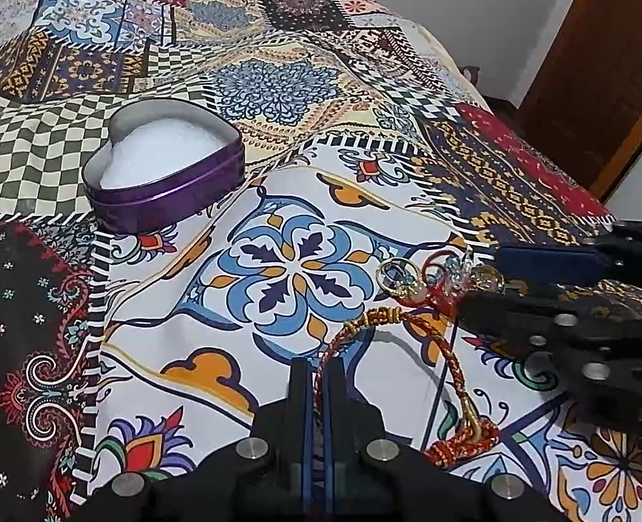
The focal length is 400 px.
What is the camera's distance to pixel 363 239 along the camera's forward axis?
194 mm

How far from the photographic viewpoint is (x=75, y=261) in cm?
19.6

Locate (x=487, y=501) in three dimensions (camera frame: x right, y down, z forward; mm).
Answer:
(32, 46, 61)

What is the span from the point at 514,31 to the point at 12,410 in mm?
2305

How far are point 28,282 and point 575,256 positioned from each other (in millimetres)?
273

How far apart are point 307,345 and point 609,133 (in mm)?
2009

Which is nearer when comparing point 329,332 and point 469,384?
point 469,384

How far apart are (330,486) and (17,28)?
60.9 centimetres

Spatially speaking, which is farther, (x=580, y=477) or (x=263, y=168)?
(x=263, y=168)

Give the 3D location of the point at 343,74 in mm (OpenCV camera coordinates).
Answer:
(21, -177, 352)

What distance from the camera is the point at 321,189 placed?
0.711ft

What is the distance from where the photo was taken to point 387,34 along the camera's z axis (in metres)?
0.63

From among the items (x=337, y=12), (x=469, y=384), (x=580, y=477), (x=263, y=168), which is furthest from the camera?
(x=337, y=12)

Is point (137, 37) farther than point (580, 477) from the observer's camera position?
Yes

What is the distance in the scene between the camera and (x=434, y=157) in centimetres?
29.6

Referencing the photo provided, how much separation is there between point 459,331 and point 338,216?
0.09 meters

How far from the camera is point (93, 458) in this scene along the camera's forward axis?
10.9cm

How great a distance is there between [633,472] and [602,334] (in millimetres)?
52

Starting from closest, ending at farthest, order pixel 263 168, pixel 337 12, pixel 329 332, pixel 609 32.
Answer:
pixel 329 332 < pixel 263 168 < pixel 337 12 < pixel 609 32

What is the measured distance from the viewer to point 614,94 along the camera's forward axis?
1.40 metres

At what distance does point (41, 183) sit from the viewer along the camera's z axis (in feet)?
0.75

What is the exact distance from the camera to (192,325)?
148mm

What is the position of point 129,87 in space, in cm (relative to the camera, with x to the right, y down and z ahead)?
(-20.6, -18.8, 36.7)
